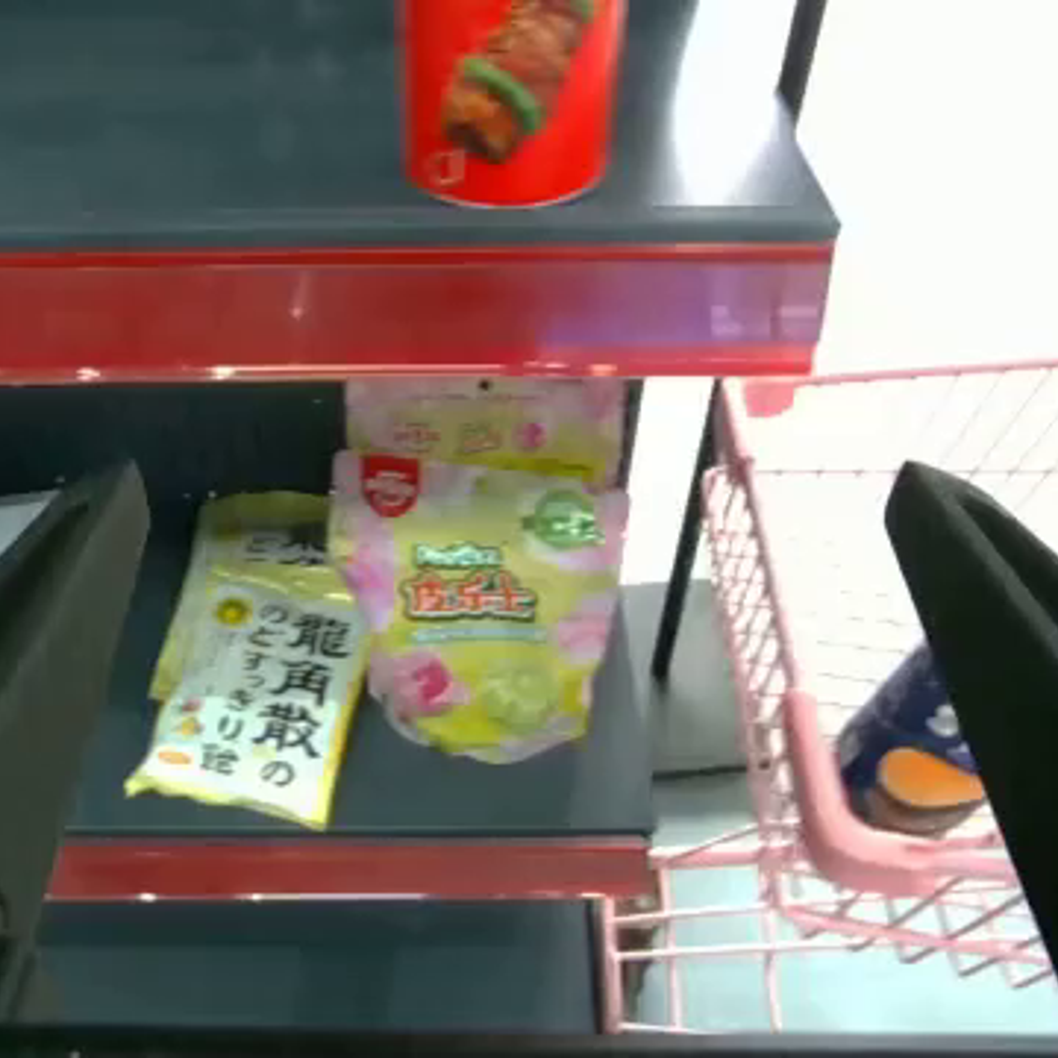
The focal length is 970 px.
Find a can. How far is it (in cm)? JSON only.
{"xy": [509, 60], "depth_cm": 26.2}
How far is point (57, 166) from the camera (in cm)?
32.8
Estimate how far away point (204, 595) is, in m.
0.70
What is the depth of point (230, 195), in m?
0.30
